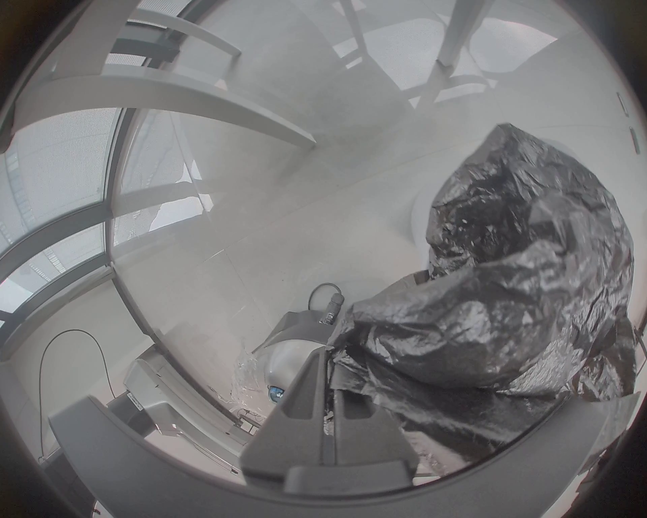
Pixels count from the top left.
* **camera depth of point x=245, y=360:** 13 in
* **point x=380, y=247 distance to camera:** 14 in
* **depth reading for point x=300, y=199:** 15 in
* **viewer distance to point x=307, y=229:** 16 in
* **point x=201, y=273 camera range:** 25 in
